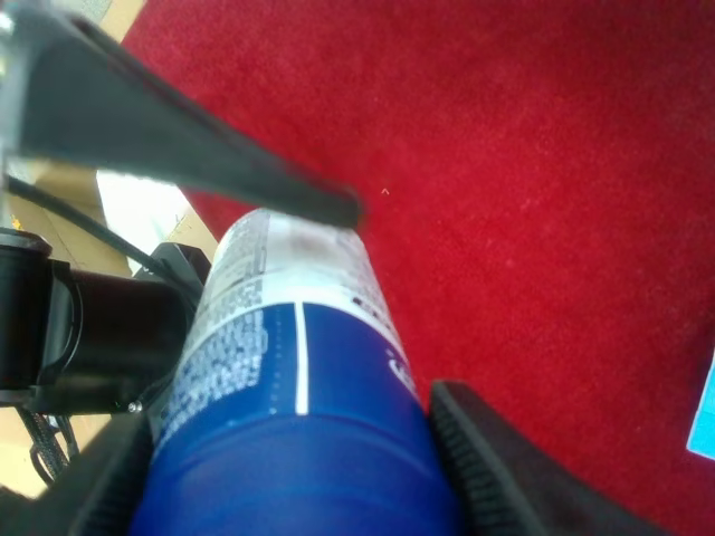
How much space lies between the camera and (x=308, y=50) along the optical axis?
0.522 meters

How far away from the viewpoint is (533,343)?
403 millimetres

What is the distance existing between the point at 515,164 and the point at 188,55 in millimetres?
331

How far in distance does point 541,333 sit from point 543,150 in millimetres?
109

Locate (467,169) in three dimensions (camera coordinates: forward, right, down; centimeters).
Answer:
(43.7, 6.6, -7.2)

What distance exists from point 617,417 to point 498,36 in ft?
0.789

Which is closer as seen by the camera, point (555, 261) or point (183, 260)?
point (555, 261)

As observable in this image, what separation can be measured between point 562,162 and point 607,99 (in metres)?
0.041

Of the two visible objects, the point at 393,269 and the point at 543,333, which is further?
the point at 393,269

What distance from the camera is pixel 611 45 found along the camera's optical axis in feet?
1.286

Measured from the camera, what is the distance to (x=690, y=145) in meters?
0.365

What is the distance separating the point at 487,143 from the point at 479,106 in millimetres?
25

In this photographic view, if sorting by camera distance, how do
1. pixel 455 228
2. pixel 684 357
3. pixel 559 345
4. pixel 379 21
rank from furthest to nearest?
pixel 379 21, pixel 455 228, pixel 559 345, pixel 684 357

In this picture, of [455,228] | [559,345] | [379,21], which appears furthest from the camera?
[379,21]

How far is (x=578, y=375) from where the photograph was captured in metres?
0.387

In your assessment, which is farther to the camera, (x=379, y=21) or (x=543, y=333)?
(x=379, y=21)

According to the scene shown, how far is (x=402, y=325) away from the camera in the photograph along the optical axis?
45.3 cm

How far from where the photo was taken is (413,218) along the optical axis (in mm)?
455

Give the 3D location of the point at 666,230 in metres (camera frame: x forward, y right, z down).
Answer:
(0.368, 0.161, -0.028)

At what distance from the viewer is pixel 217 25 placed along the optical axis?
0.583 meters

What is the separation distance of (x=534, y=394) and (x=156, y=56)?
0.454m

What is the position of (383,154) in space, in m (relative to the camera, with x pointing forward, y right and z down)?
(0.474, 0.013, -0.088)

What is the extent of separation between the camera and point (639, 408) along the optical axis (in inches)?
14.46
